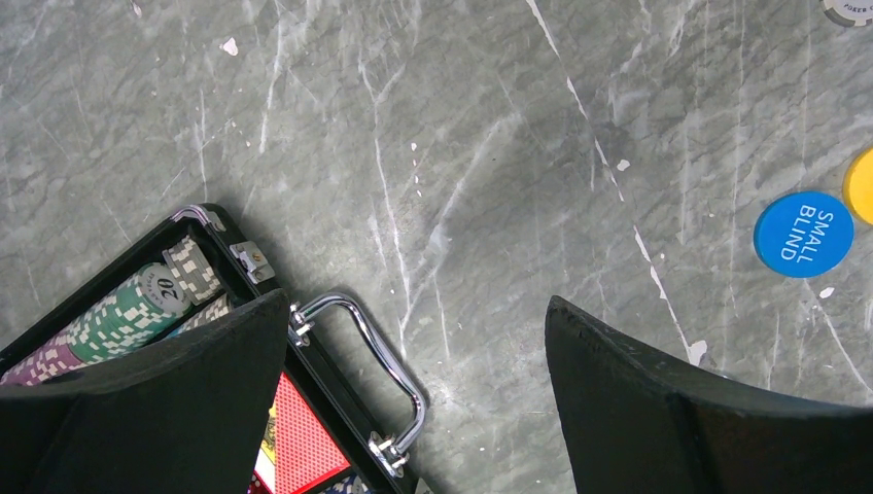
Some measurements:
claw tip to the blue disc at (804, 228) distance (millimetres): 244
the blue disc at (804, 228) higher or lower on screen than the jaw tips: higher
